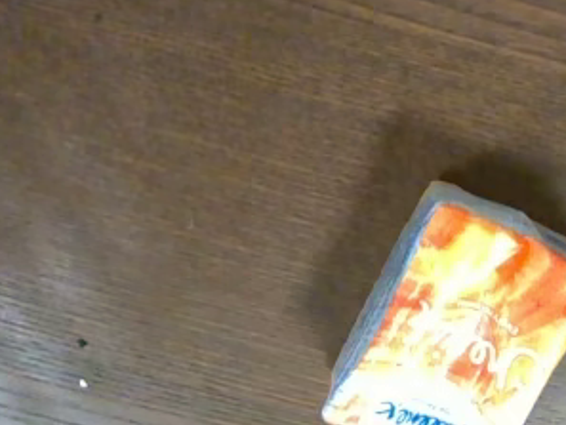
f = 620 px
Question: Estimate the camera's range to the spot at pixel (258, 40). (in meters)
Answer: about 0.183 m

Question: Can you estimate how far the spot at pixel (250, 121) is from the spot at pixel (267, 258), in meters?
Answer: about 0.043 m

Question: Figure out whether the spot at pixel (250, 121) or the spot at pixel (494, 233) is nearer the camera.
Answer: the spot at pixel (494, 233)

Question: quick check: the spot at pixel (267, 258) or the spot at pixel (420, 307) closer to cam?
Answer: the spot at pixel (420, 307)

